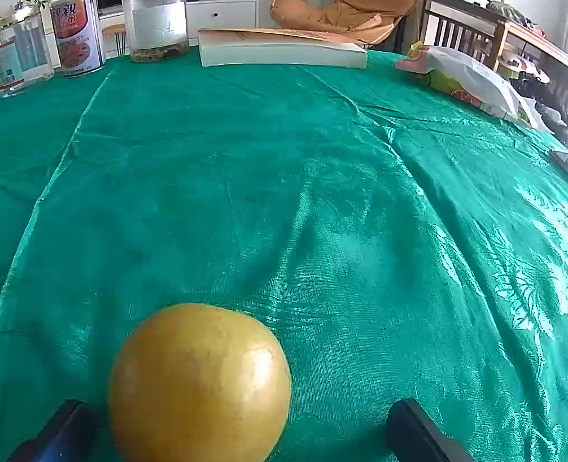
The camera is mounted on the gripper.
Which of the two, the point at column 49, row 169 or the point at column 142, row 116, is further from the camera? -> Out of the point at column 49, row 169 and the point at column 142, row 116, the one further from the camera is the point at column 142, row 116.
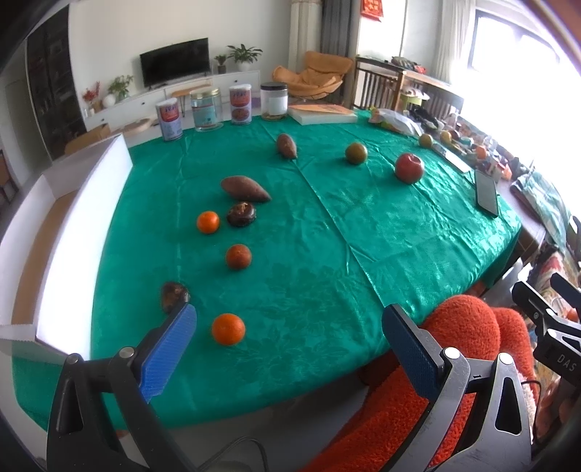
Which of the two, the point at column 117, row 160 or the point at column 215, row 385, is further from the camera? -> Out of the point at column 117, row 160 and the point at column 215, row 385, the one further from the camera is the point at column 117, row 160.
